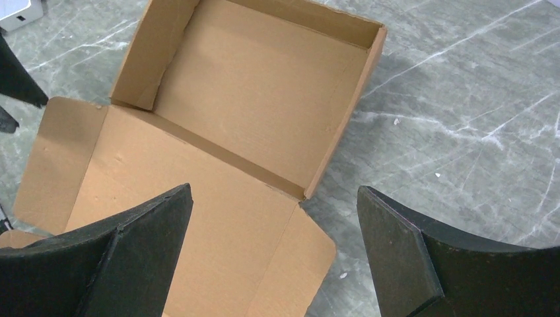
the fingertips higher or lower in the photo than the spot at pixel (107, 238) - higher
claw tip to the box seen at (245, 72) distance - 10.5 inches
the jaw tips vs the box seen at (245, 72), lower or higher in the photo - lower
